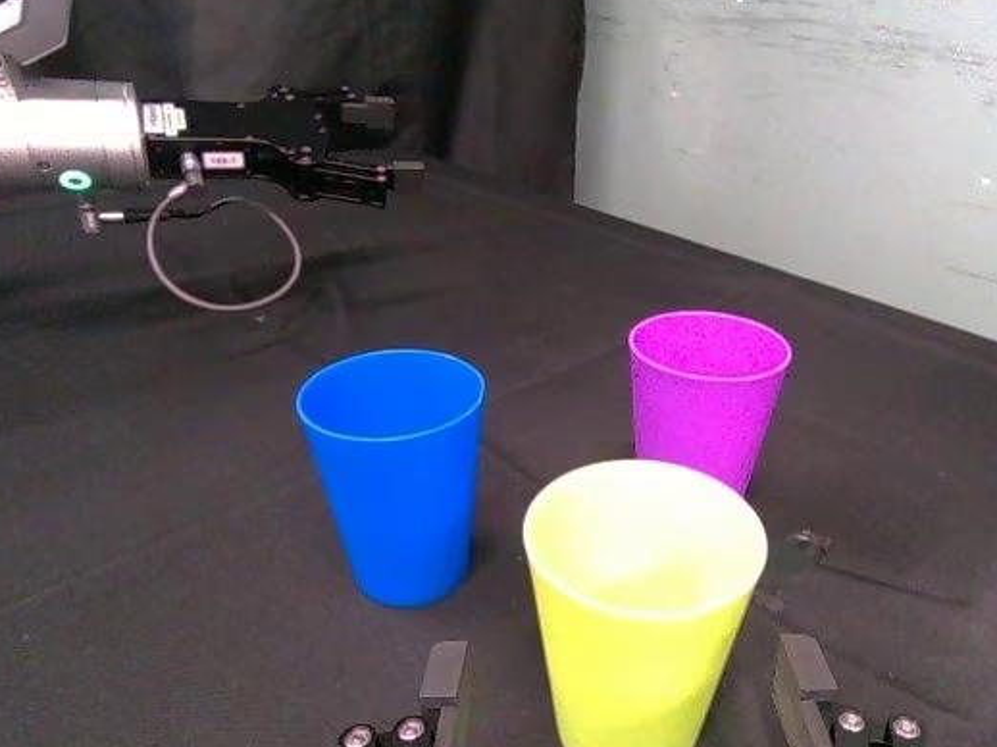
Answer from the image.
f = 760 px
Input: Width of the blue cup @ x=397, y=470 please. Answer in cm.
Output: Around 5.3 centimeters.
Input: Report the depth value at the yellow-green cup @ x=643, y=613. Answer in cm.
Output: Around 17.3 centimeters.
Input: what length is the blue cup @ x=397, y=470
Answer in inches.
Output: Around 3.8 inches.
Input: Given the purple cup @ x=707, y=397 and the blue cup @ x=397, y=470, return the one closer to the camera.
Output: The blue cup.
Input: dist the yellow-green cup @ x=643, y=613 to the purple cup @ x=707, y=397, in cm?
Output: Around 12.1 centimeters.
